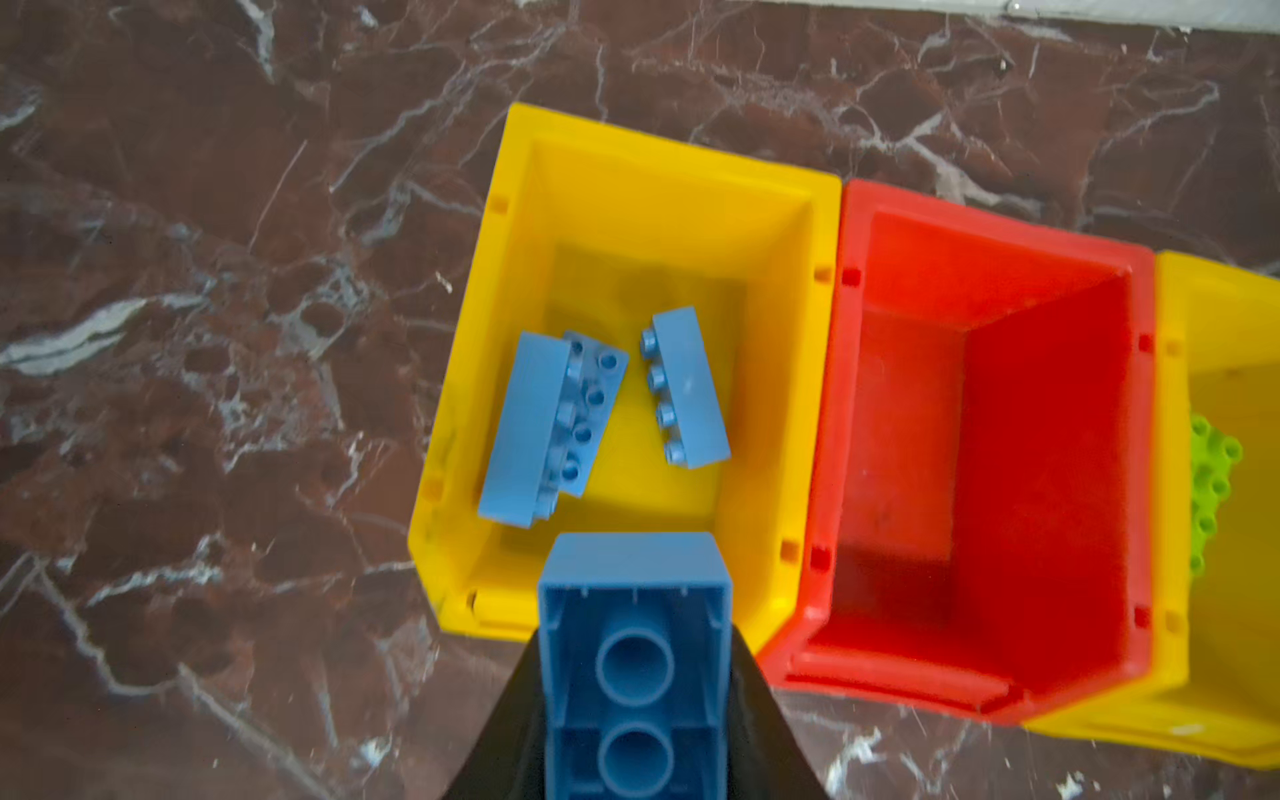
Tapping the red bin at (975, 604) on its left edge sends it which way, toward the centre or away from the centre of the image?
away from the centre
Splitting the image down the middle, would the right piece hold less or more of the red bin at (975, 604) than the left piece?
more
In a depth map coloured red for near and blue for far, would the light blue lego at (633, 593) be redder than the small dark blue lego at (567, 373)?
yes
